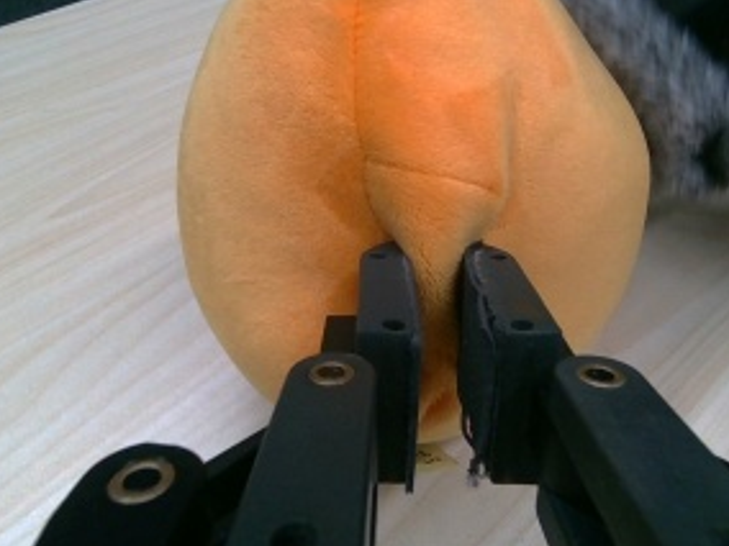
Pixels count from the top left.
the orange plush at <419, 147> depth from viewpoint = 4 in.
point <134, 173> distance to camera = 10 in.
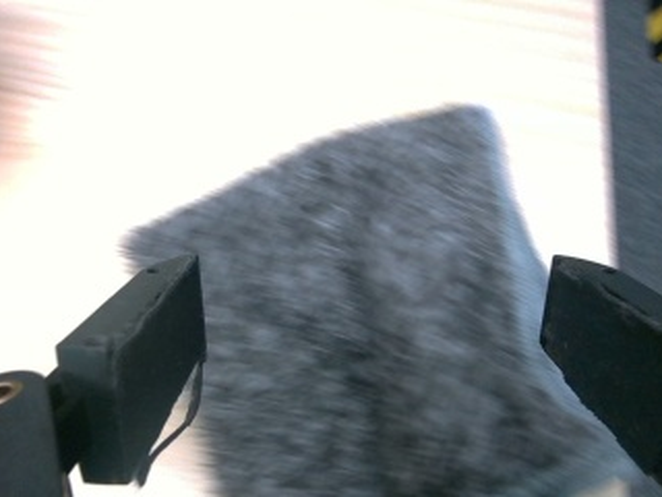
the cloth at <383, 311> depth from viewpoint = 6 in.
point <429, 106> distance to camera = 8 in.
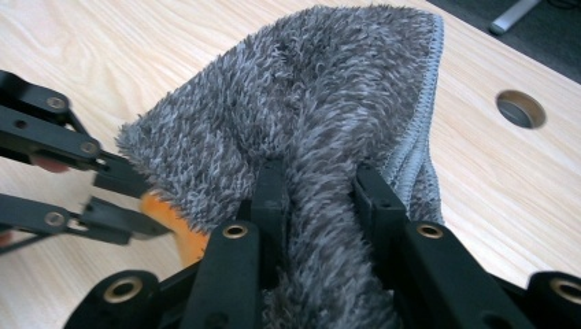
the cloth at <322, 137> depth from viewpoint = 4 in.
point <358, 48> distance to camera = 5 in.
